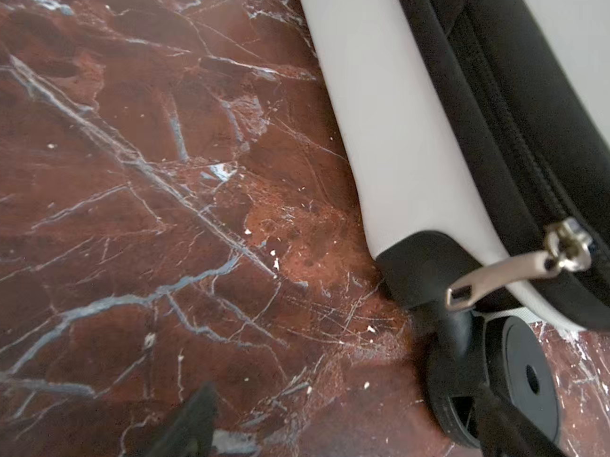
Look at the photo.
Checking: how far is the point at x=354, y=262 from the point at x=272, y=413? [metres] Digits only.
0.081
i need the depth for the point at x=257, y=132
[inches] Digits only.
7.4
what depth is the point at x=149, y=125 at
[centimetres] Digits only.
16.4
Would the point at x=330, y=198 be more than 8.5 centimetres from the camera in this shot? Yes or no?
yes
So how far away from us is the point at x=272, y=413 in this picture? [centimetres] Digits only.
13.5
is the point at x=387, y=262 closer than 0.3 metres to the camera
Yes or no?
yes
